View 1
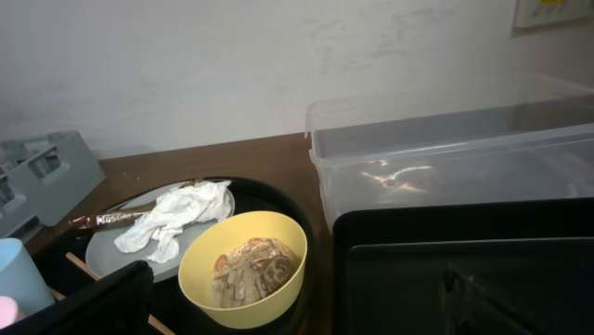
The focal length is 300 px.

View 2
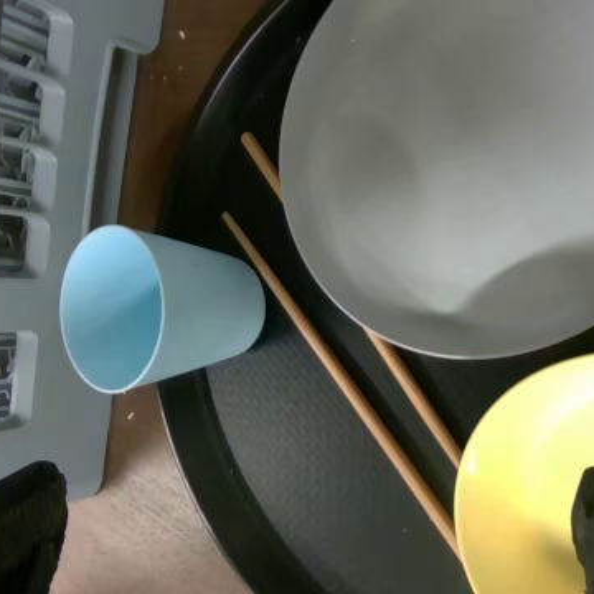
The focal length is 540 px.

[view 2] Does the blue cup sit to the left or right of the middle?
Left

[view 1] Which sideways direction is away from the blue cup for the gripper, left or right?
Right

